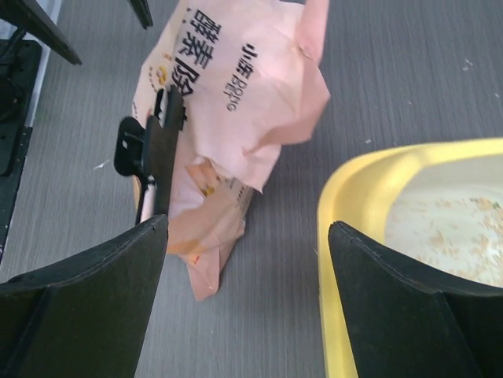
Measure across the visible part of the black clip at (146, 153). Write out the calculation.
Real size ~ 3.6 cm
Endpoints: (116, 148), (174, 158)
Size in pixels = sqrt((174 - 116)**2 + (158 - 148)**2) = 59 px
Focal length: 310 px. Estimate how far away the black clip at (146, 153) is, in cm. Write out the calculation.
Distance = focal length * real size / size in pixels = 310 * 3.6 / 59 = 18.9 cm
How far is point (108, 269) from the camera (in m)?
0.090
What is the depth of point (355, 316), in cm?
11.2
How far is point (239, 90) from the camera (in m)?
0.226
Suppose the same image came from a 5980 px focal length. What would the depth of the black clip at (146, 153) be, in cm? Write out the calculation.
Distance = focal length * real size / size in pixels = 5980 * 3.6 / 59 = 364.9 cm
